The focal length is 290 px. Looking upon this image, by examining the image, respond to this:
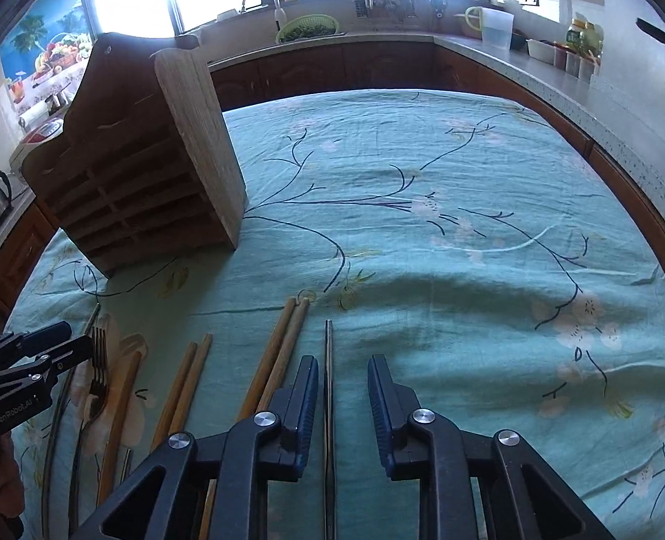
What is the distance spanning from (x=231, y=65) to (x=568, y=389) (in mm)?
1334

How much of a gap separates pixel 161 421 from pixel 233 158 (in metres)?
0.18

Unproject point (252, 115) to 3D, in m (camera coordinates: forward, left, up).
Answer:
(0.351, 0.114, 0.220)

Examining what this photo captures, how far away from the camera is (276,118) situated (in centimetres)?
32.7

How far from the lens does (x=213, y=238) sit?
179 mm

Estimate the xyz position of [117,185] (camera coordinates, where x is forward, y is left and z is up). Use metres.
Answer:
(0.136, 0.135, 0.056)

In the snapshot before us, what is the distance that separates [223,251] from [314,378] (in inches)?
4.70

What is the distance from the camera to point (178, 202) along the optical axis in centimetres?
15.6

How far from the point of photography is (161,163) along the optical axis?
0.432 feet

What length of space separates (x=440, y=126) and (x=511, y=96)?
1.037ft

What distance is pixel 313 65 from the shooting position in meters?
0.94

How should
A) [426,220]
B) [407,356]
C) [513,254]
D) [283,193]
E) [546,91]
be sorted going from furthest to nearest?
[546,91] → [283,193] → [426,220] → [513,254] → [407,356]

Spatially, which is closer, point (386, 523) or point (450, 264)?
point (386, 523)

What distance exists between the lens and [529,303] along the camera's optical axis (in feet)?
0.42

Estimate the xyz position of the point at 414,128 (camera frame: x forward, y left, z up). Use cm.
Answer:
(26.3, -8.4, 14.8)

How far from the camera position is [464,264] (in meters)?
0.15

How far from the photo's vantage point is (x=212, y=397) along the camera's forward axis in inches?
4.86

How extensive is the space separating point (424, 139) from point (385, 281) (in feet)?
0.57

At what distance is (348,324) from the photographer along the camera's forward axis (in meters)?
0.14

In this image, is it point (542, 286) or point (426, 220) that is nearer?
point (542, 286)

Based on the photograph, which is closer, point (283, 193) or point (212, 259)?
point (212, 259)

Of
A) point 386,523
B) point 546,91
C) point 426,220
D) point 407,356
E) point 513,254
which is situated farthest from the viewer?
point 546,91
